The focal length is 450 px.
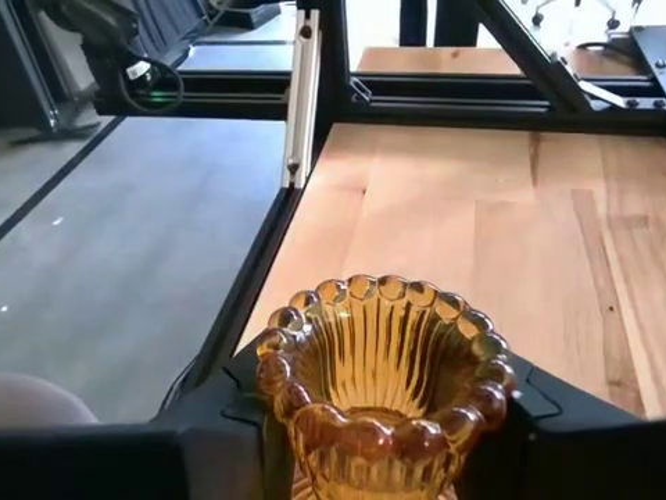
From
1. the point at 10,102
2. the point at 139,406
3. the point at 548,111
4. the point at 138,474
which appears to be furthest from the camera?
the point at 10,102

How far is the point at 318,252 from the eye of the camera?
1.094ft

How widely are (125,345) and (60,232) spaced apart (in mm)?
681

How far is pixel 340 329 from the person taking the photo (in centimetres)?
9.5

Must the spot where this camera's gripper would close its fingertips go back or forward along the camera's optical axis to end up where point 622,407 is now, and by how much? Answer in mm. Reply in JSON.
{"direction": "forward", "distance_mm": 126}

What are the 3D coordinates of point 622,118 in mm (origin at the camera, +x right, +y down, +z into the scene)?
(252, -114, 395)

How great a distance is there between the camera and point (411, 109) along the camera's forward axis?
440 millimetres

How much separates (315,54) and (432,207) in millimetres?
168

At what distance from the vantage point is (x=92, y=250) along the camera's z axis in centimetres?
160.9

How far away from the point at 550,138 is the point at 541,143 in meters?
0.012

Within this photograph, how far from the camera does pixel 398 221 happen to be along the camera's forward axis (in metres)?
0.350

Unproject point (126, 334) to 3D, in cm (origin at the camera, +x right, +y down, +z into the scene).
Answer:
(-61.2, 25.0, 133.0)

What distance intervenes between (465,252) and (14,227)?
1.970m

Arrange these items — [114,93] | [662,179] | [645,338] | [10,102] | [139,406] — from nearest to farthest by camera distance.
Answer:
[645,338], [662,179], [114,93], [139,406], [10,102]

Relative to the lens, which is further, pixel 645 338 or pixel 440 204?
pixel 440 204

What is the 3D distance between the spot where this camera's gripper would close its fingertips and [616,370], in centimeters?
20.9

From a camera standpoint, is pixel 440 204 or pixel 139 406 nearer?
pixel 440 204

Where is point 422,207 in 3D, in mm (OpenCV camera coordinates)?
(71, -33, 359)

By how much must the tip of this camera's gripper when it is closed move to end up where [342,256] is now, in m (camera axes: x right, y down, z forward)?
(-0.003, -0.014, 0.219)

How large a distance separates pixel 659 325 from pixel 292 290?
0.739 feet

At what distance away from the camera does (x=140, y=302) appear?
4.643 ft

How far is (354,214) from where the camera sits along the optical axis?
359 millimetres

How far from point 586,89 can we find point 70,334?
144.7 cm

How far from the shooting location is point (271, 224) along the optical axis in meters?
0.360

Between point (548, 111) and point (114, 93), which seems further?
point (114, 93)

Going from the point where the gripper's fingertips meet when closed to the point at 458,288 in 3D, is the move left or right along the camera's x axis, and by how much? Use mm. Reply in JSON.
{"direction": "right", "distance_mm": 74}

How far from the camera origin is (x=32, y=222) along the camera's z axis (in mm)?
1756
